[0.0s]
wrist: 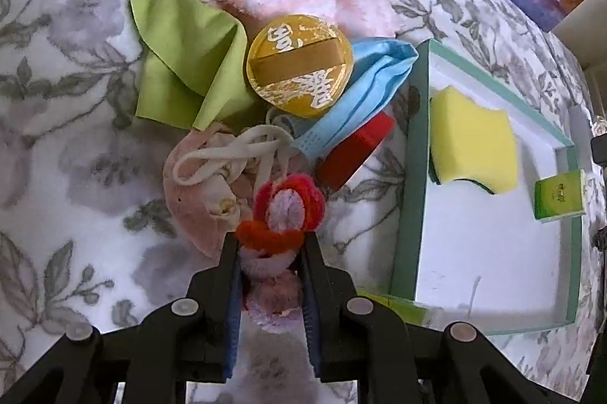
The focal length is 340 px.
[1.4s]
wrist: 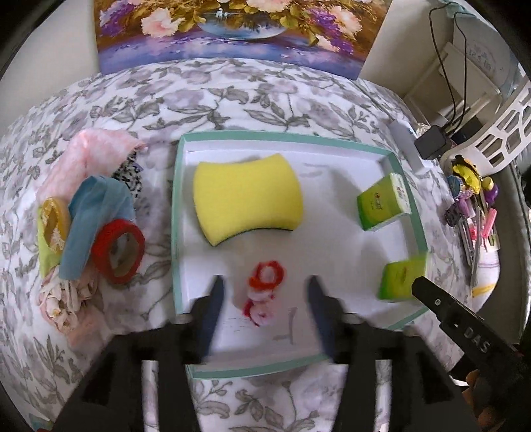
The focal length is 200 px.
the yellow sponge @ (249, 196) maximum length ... 9.8 cm.
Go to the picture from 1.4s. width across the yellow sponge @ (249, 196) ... 6.4 cm.
